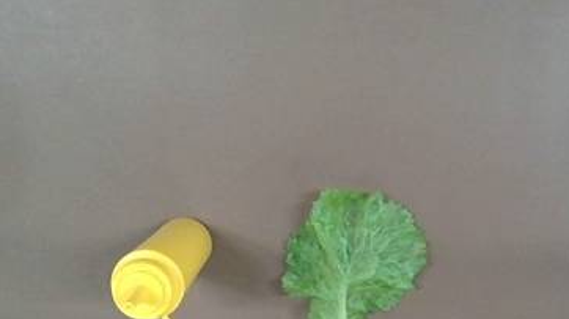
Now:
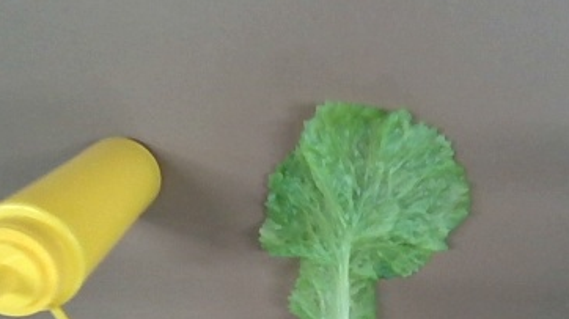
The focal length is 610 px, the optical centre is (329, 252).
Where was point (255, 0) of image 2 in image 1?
[278, 126]
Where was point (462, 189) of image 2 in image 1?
[422, 245]
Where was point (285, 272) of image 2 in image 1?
[300, 310]
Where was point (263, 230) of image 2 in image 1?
[284, 279]
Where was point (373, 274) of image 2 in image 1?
[363, 308]
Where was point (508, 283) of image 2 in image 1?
[460, 313]
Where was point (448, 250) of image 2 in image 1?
[416, 290]
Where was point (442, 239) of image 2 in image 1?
[410, 280]
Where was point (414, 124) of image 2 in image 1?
[386, 202]
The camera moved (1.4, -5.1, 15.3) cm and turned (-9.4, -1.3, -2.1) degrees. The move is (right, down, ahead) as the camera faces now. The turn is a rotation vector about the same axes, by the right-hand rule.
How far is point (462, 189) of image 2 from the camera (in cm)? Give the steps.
In image 1: (422, 245)
Lens distortion: small
Corrected for the turn = (422, 245) rotated by (9.4, 1.3, 2.1) degrees = (440, 147)
Shift in y = 147 - 189 = -42 px
Pixels from centre = 147 - 252 = -105 px
Depth = (focal length * move down - pixels from centre * move ahead) / shift = (610 * (-5.1) - (-105) * 15.3) / (-42) = (-3111 - (-1606.5)) / (-42) = -1504.5 / (-42) = 35.8 cm
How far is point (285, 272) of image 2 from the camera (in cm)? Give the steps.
In image 1: (300, 310)
Lens distortion: small
Corrected for the turn = (300, 310) rotated by (9.4, 1.3, 2.1) degrees = (314, 209)
Shift in y = 209 - 272 = -63 px
Pixels from centre = 209 - 252 = -43 px
Depth = (focal length * move down - pixels from centre * move ahead) / shift = (610 * (-5.1) - (-43) * 15.3) / (-63) = (-3111 - (-657.9)) / (-63) = -2453.1 / (-63) = 38.9 cm
